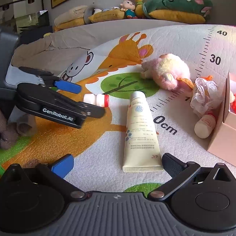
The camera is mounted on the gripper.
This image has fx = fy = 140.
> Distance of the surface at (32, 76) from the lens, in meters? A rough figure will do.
Looks like 0.16 m.
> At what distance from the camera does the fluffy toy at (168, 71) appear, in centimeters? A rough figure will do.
Roughly 24 cm from the viewpoint.
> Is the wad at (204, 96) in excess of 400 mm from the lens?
No
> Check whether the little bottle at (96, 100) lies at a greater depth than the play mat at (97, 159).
Yes
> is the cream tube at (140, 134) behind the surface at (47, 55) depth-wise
No
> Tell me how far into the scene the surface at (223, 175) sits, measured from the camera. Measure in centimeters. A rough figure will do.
6 cm.
